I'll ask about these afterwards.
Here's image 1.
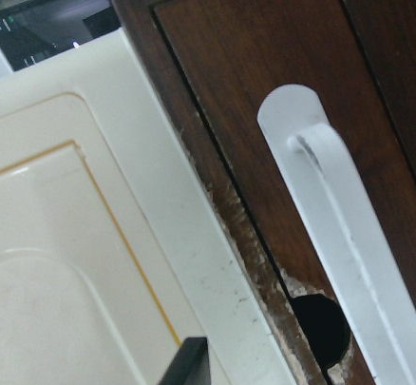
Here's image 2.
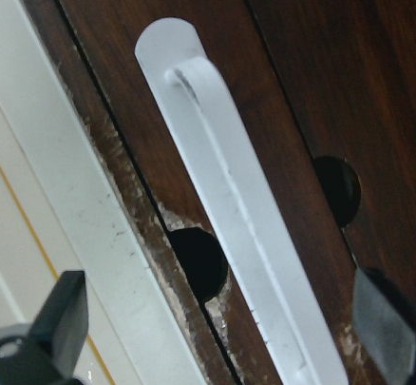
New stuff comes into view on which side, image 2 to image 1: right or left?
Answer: left
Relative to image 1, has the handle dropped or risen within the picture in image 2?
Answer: risen
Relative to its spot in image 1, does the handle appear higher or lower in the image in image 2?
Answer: higher
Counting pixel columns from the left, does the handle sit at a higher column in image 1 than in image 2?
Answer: yes
